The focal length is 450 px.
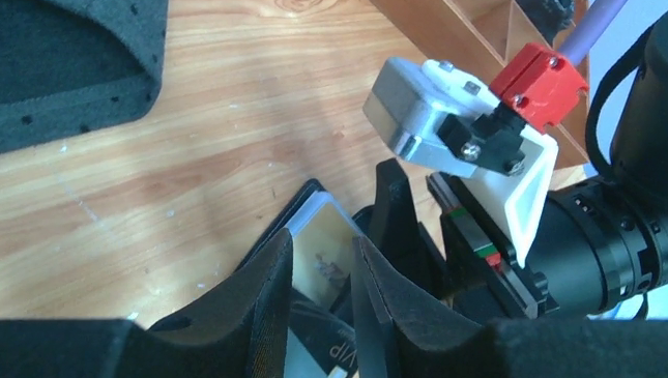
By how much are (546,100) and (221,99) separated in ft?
0.595

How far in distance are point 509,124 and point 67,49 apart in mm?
195

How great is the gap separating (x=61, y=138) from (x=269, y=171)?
11.2cm

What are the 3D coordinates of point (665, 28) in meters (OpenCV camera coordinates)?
(0.111, -0.054, 0.151)

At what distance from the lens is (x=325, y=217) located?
0.876 feet

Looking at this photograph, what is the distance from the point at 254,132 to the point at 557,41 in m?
0.398

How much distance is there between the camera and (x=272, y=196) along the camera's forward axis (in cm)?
26.8

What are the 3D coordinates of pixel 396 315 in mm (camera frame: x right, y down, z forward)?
(11, 23, 83)

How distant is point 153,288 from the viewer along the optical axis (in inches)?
8.40

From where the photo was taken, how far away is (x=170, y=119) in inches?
9.24

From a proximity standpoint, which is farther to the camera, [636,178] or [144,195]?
[144,195]

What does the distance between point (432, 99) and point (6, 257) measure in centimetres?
17.7

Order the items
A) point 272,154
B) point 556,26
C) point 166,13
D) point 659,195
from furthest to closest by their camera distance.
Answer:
point 556,26
point 272,154
point 166,13
point 659,195

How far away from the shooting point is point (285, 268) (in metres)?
0.126

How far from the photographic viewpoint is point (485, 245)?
166 mm

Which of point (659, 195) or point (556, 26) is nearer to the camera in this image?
point (659, 195)

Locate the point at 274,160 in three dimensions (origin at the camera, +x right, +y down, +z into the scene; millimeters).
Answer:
(-36, -18, 274)

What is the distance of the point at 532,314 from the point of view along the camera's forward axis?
15.1 cm

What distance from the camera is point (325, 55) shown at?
319mm

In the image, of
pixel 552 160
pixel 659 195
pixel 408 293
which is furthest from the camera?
pixel 659 195

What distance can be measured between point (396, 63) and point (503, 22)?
1.031ft

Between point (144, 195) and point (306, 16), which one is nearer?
point (144, 195)

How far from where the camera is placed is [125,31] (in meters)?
0.192
